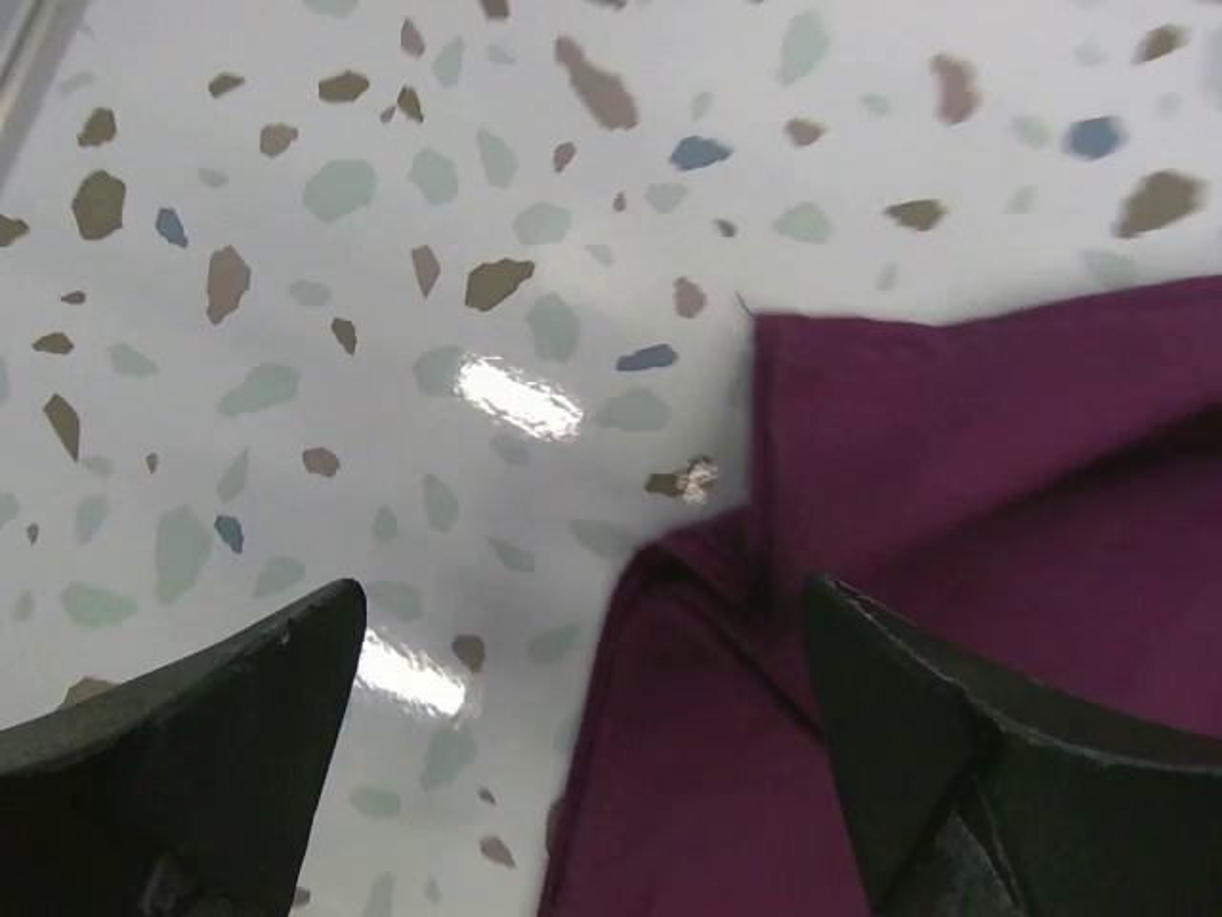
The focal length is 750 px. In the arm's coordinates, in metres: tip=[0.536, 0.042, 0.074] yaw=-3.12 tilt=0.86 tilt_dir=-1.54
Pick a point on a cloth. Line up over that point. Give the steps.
Cloth: at (1007, 476)
Going straight down, the gripper lands at: (592, 558)
Offset right in the picture ≈ 0.113 m
Offset up in the picture ≈ 0.023 m
Picture right, in the arm's axes = (cos(yaw), sin(yaw)) = (cos(-3.12), sin(-3.12)) = (-1.000, -0.022)
Picture up, in the arm's axes = (-sin(yaw), cos(yaw)) = (0.022, -1.000)
Move = offset right × picture right + offset up × picture up = 0.113 × (-1.000, -0.022) + 0.023 × (0.022, -1.000) = (-0.112, -0.025) m
Goal = tip + move = (0.536, 0.042) + (-0.112, -0.025) = (0.424, 0.017) m
Length of the move = √((-0.112)² + (-0.025)²) = 0.115 m
Lined up already (within 0.02 m)? 0.115 ≥ 0.02, so no
